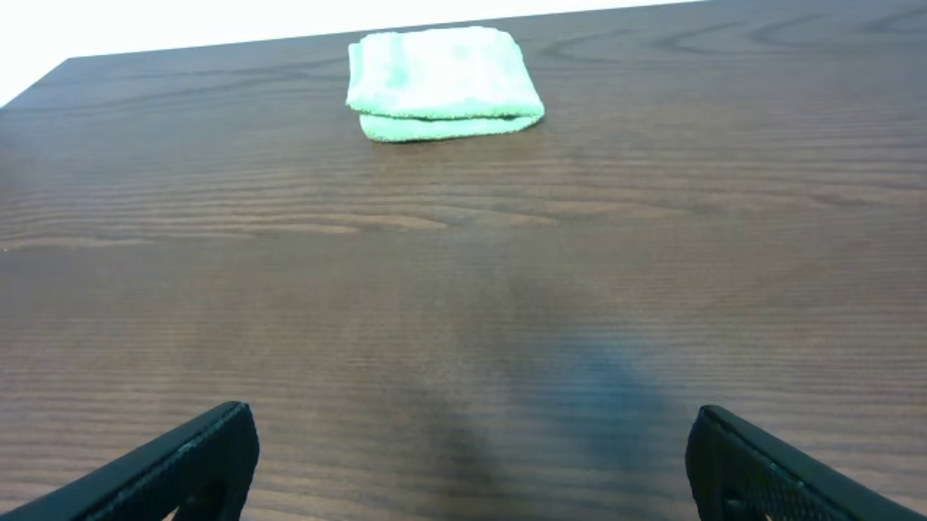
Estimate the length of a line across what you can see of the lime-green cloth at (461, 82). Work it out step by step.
True size ≈ 14.7 cm
Edges: (348, 90), (529, 78)
Apparent size = sqrt((529 - 348)^2 + (90 - 78)^2) = 181 px
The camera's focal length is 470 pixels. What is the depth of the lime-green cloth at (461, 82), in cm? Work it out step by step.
Depth = focal length * true size / apparent size = 470 * 14.7 / 181 = 38.2 cm
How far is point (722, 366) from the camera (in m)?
0.229
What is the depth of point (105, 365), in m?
0.267
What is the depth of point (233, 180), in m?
0.378
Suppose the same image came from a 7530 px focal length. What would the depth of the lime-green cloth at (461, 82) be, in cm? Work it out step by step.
Depth = focal length * true size / apparent size = 7530 * 14.7 / 181 = 611.6 cm
